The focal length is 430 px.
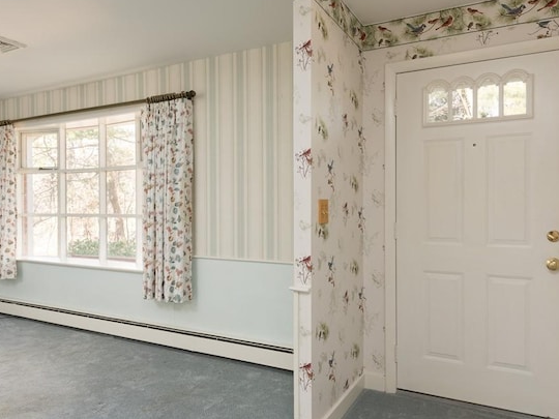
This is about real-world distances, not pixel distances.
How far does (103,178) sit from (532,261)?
3.52m

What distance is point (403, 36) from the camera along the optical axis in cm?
263

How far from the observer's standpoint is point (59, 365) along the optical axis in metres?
3.12

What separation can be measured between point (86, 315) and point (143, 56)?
2.43m

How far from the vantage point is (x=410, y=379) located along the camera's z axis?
266 centimetres

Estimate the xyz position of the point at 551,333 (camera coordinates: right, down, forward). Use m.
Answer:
(1.46, 0.67, 2.31)

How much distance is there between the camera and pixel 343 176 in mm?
2441

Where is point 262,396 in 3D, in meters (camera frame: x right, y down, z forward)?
(-0.11, 1.17, 2.66)

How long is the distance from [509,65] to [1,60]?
367cm

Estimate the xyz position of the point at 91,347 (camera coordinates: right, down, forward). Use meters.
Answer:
(-1.57, 1.15, 3.53)

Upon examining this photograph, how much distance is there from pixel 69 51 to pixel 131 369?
2.41 m

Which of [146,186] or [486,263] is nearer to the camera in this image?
[486,263]

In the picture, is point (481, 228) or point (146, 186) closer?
point (481, 228)

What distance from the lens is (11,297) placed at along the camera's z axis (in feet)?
15.0

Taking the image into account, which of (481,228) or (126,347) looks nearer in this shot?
(481,228)

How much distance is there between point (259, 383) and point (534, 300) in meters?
1.75

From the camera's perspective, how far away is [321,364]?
218 cm

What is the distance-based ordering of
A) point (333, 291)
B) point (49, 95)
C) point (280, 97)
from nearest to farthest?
point (333, 291) < point (280, 97) < point (49, 95)

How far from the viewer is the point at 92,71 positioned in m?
3.70

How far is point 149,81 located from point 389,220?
239cm

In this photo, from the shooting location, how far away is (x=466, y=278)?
2.51 metres

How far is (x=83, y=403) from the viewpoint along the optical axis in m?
2.53

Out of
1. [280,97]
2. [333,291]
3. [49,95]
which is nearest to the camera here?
[333,291]
